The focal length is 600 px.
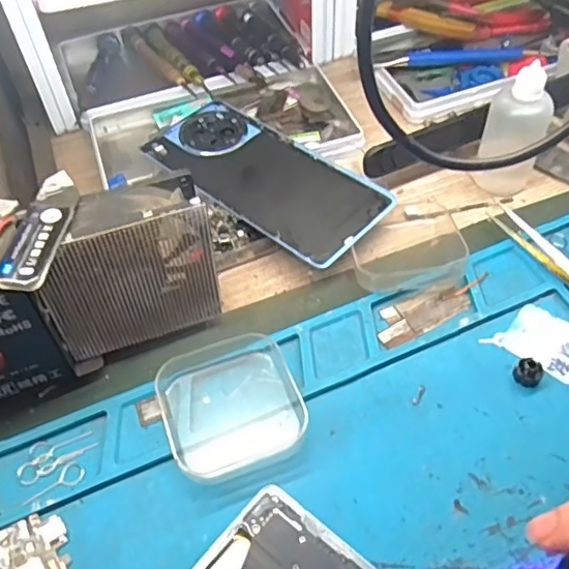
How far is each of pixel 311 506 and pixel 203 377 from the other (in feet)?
0.274

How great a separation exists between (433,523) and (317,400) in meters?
0.076

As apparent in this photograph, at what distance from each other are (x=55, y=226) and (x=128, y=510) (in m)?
0.128

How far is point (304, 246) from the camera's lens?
13.28 inches

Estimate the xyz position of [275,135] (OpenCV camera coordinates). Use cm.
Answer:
(-0.6, -10.0, 39.7)

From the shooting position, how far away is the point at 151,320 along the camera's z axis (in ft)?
1.004

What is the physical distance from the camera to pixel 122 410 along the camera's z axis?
0.961 feet

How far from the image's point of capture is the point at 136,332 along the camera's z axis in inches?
12.05

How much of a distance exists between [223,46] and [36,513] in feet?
1.166

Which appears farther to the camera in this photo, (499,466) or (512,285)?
(512,285)

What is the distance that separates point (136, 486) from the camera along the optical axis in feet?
0.889

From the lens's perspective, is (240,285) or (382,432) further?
(240,285)

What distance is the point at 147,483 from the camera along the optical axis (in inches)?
10.70

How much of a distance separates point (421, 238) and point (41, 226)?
0.215 m

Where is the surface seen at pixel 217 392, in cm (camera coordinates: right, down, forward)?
(-3.3, 5.4, 29.8)

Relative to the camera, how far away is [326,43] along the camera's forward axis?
45.5 cm

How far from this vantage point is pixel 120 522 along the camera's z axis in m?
0.261

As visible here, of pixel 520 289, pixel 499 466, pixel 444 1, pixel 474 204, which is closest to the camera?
pixel 499 466

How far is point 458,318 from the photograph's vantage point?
0.319 metres

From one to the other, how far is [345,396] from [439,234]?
0.406 feet

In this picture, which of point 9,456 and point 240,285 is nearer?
point 9,456

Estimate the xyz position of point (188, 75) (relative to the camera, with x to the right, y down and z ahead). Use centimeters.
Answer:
(-7.0, -15.3, 43.6)

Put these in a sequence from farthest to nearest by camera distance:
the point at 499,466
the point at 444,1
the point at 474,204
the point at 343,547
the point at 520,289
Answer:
1. the point at 444,1
2. the point at 474,204
3. the point at 520,289
4. the point at 499,466
5. the point at 343,547
